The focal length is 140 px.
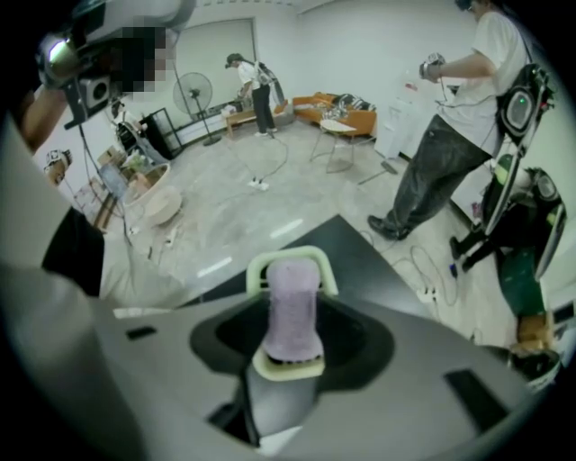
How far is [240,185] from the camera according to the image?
4.900 ft

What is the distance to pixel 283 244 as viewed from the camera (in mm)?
1045

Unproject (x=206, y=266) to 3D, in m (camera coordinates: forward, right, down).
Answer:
(0.943, -0.681, 0.323)

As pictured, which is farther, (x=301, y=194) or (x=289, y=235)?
(x=301, y=194)

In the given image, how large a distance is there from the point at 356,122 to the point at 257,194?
6.887 feet

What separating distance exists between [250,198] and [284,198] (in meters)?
0.36

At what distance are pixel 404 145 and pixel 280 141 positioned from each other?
2157 millimetres

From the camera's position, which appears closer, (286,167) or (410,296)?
(410,296)

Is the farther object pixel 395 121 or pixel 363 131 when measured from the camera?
pixel 363 131

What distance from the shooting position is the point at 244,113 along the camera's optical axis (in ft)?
7.31

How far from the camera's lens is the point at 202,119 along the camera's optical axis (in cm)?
250.2

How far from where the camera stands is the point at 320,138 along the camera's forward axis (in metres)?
2.19

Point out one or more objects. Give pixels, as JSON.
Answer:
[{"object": "soap dish", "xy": [285, 252]}]

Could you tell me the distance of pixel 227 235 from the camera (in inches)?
43.76

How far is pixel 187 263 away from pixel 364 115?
3.18 m

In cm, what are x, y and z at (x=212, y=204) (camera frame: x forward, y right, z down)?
(134.2, -86.9, -23.6)

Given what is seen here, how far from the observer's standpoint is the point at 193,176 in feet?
5.64

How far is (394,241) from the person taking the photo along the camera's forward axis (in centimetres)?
98.9
